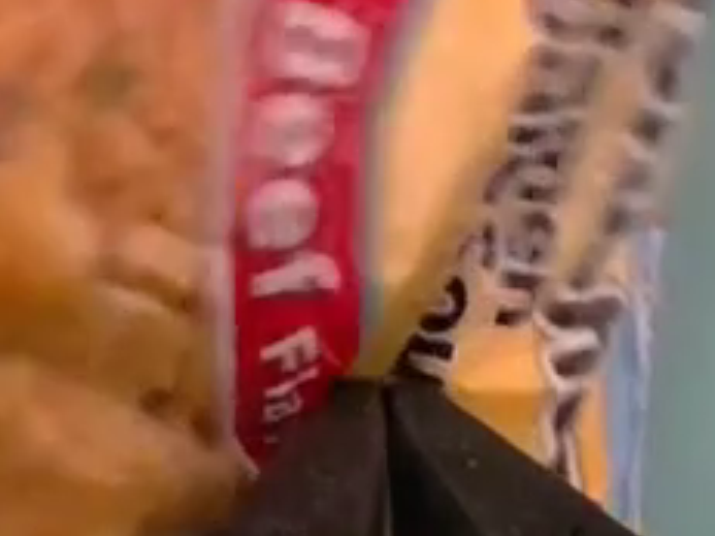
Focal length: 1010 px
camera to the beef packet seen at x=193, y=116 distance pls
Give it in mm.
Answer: 93 mm
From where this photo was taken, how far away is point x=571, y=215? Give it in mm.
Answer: 107 mm
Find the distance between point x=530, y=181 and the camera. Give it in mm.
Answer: 104 mm
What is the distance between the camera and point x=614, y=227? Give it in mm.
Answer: 110 mm
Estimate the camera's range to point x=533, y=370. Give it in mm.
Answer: 107 mm
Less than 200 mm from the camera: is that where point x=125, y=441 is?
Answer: Yes
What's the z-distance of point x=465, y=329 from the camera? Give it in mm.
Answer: 103 mm
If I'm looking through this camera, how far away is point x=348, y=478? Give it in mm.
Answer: 80 mm
